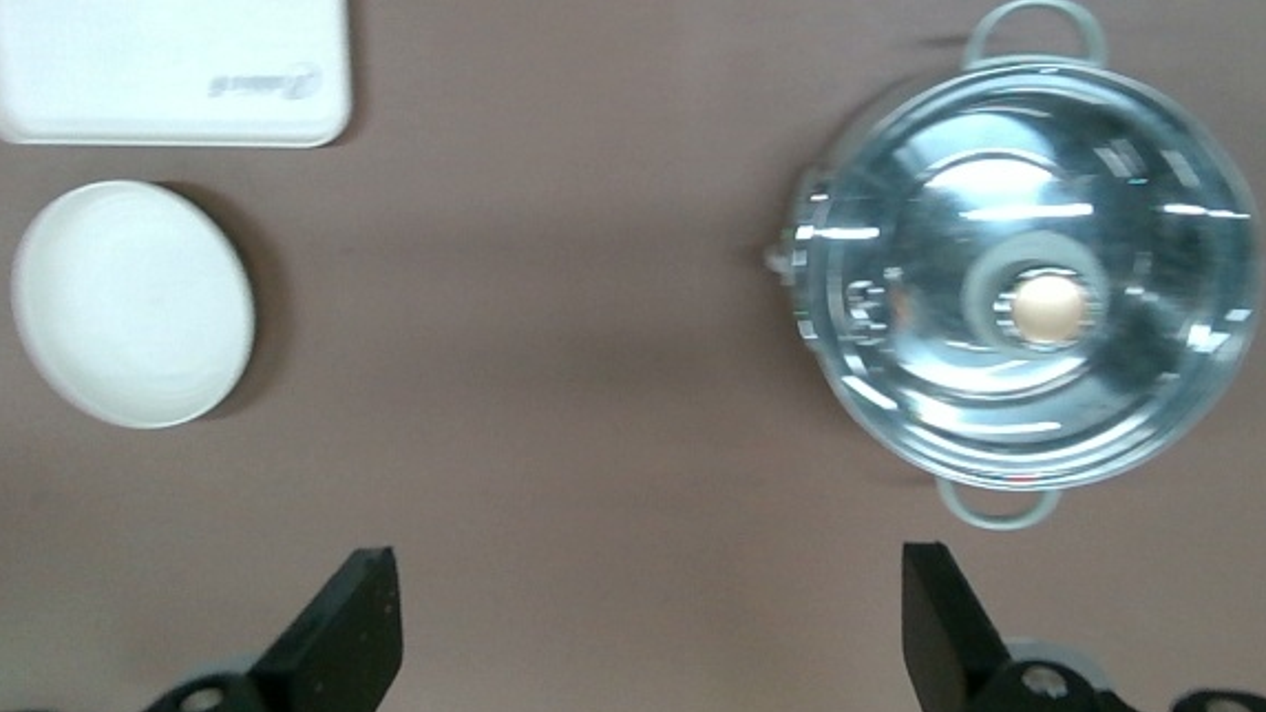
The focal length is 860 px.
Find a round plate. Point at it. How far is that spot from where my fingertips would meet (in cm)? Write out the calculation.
Where the fingertips would meet: pixel (651, 560), depth ≈ 16.4 cm
Round plate: pixel (131, 295), depth ≈ 69.4 cm
Ahead = object depth - fingertip depth = 69.4 - 16.4 = 53.0 cm
Right of the fingertips ≈ -46.2 cm
Down from the fingertips ≈ -2.2 cm
Total distance = √(ahead² + right² + down²) = √(53.0² + (-46.2)² + (-2.2)²) = 70.3 cm
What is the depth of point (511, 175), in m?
0.636
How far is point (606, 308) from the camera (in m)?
0.644
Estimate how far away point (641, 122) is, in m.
0.616
